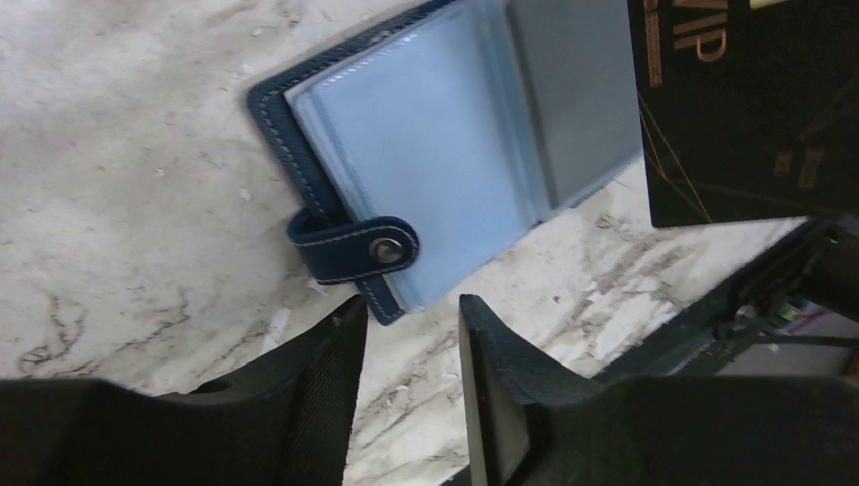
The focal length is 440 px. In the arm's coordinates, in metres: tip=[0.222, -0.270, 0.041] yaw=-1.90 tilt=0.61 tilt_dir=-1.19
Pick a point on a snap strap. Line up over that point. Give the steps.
Snap strap: at (355, 247)
Going straight down, the gripper lands at: (391, 279)
Error right in the image ≈ -0.018 m
Error up in the image ≈ 0.024 m
Image right, in the arm's axes = (cos(yaw), sin(yaw)) = (cos(-1.90), sin(-1.90)) = (-0.323, -0.946)
Image up, in the arm's axes = (-sin(yaw), cos(yaw)) = (0.946, -0.323)
Move = error right × image right + error up × image up = -0.018 × (-0.323, -0.946) + 0.024 × (0.946, -0.323) = (0.029, 0.009) m
Goal = tip + move = (0.222, -0.270) + (0.029, 0.009) = (0.251, -0.261) m
Length of the move = √(0.029² + 0.009²) = 0.030 m
Lined up before moving (within 0.02 m)? 0.030 ≥ 0.02, so no
